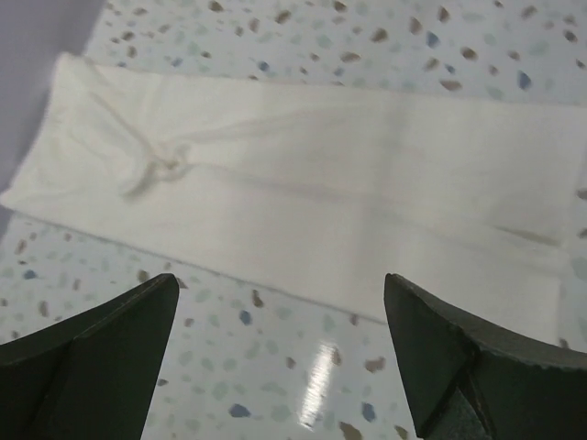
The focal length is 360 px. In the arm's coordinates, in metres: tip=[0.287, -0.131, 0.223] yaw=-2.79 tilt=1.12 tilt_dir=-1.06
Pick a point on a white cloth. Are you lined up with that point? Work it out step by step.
White cloth: pixel (308, 192)
Going straight down, the gripper lands at: (353, 302)
Error right in the image ≈ -0.042 m
Error up in the image ≈ 0.114 m
Image right, in the arm's axes = (cos(yaw), sin(yaw)) = (cos(-2.79), sin(-2.79)) = (-0.939, -0.344)
Image up, in the arm's axes = (-sin(yaw), cos(yaw)) = (0.344, -0.939)
Move = error right · image right + error up · image up = -0.042 · (-0.939, -0.344) + 0.114 · (0.344, -0.939) = (0.079, -0.093) m
Target = tip + move = (0.287, -0.131) + (0.079, -0.093) = (0.366, -0.224) m
Distance to move = √(0.079² + (-0.093)²) = 0.122 m
Lined up (within 0.02 m)? 0.122 ≥ 0.02, so no
